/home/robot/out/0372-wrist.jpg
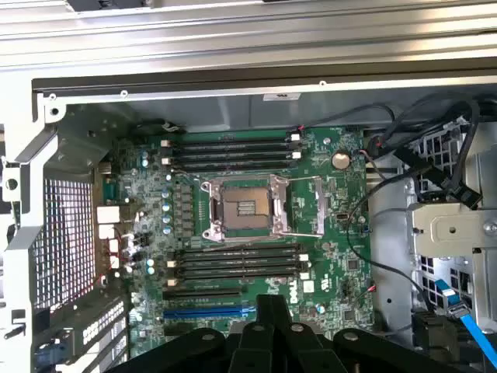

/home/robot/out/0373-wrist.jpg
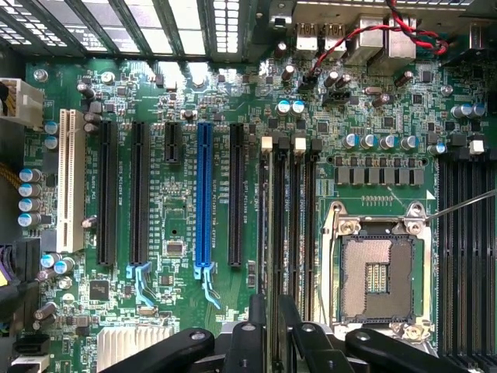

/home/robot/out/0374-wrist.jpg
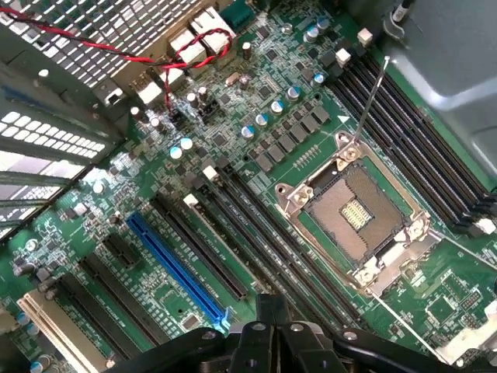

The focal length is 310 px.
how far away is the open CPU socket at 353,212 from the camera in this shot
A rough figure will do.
21 centimetres or so.
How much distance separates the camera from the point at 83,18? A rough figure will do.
It's about 13 centimetres away.
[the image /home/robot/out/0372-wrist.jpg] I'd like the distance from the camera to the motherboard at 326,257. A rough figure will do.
Somewhere near 36 centimetres.
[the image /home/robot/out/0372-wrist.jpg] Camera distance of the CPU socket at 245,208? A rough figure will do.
That's 36 centimetres.
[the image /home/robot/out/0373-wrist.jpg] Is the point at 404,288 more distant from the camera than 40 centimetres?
no
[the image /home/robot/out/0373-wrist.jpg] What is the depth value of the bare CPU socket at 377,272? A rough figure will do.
Depth: 21 centimetres.
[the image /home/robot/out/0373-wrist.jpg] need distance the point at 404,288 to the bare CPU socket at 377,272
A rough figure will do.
I'd say 2 centimetres.
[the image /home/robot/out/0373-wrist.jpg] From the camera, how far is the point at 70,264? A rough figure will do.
The depth is 19 centimetres.
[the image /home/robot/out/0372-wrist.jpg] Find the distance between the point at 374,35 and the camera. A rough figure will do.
37 centimetres, roughly.
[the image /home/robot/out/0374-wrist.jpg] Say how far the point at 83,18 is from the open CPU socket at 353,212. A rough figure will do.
That's roughly 19 centimetres.
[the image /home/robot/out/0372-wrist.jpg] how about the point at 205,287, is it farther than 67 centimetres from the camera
no
